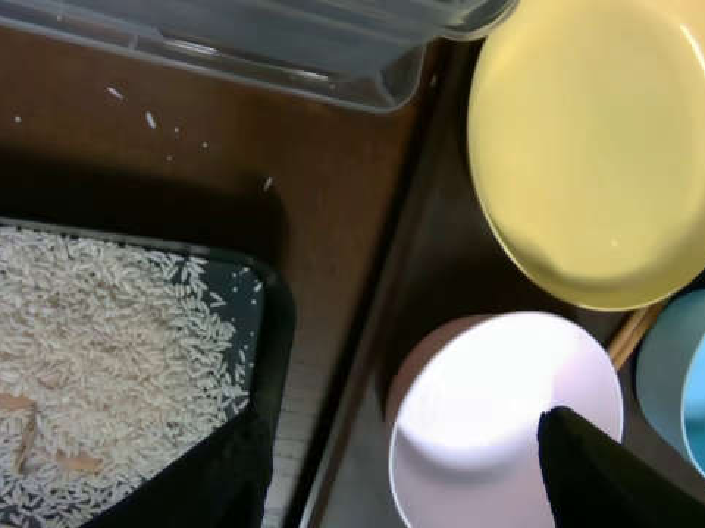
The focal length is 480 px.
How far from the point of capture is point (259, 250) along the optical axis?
0.224m

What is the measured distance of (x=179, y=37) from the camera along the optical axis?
0.666ft

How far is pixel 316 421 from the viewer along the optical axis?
23.8 centimetres

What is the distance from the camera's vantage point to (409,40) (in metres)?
0.156

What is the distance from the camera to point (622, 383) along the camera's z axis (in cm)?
27.6

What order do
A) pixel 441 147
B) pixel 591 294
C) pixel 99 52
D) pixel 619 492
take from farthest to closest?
pixel 591 294, pixel 441 147, pixel 99 52, pixel 619 492

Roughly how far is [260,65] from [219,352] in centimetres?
12.9

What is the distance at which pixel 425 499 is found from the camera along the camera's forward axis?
24.0cm

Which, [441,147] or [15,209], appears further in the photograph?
[441,147]

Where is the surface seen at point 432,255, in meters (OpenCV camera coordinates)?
(0.041, -0.004, 0.240)

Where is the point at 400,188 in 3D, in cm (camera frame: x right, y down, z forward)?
(2.4, -3.7, 23.5)

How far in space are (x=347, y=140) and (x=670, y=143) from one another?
19.1 cm

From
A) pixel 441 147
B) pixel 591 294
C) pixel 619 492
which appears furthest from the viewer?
pixel 591 294

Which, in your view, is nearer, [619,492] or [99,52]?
[619,492]

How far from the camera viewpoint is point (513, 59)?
9.17 inches

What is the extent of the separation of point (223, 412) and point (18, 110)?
0.150m

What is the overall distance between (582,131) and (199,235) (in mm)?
203

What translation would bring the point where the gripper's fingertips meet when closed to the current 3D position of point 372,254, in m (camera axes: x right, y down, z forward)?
(0.001, -0.039, 0.141)

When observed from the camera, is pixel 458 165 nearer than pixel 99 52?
No

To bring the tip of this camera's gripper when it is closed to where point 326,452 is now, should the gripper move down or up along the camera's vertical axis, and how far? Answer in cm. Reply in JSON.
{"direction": "down", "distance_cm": 6.0}

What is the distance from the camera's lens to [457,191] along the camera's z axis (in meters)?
0.239

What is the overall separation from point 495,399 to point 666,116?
0.191m

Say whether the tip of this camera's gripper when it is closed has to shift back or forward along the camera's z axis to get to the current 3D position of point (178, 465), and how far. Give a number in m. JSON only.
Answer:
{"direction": "back", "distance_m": 0.022}

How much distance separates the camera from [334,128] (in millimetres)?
225

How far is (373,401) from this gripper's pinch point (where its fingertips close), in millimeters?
151

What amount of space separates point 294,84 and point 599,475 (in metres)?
0.196

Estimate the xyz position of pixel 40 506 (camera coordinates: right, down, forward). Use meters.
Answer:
(-0.130, 0.102, 0.213)
